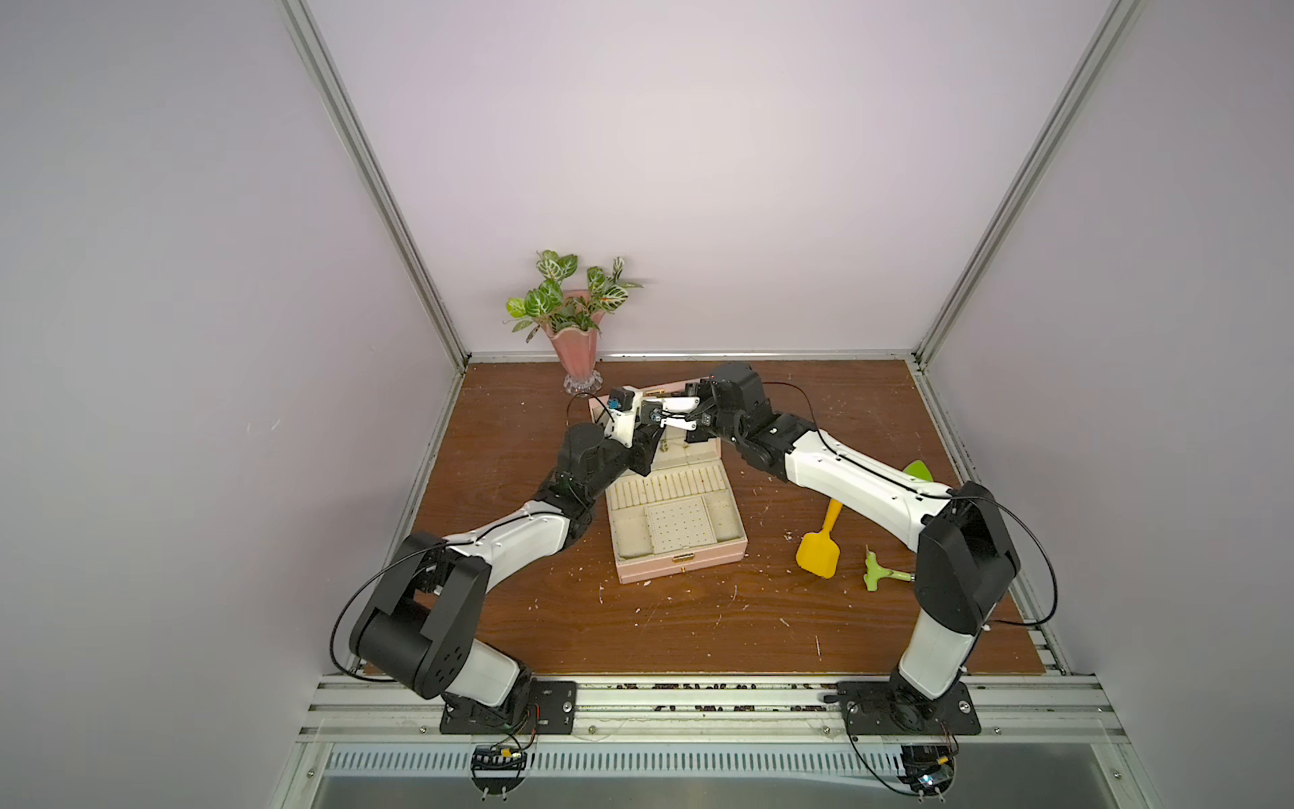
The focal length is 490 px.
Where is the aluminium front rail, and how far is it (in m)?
(618, 706), 0.769 m
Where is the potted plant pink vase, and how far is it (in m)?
(571, 319), 1.034 m
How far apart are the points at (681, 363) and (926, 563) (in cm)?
82.4
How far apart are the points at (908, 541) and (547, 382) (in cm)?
89.1
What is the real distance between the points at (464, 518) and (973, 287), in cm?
117.5
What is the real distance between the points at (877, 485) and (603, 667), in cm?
54.5
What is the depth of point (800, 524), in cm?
94.5
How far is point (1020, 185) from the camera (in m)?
0.900
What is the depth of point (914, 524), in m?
0.486
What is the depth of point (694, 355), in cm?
128.1
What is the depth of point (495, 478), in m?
1.025
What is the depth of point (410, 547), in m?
0.476
